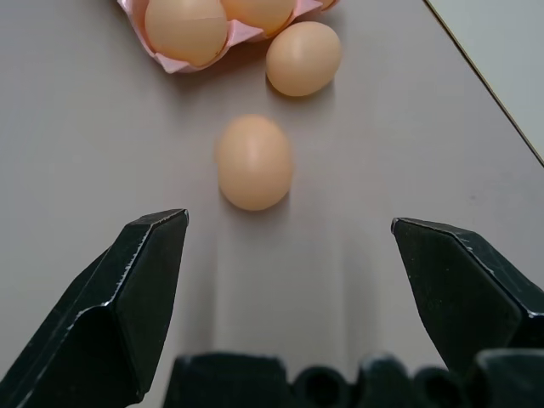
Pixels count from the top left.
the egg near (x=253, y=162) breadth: 3.6 centimeters.
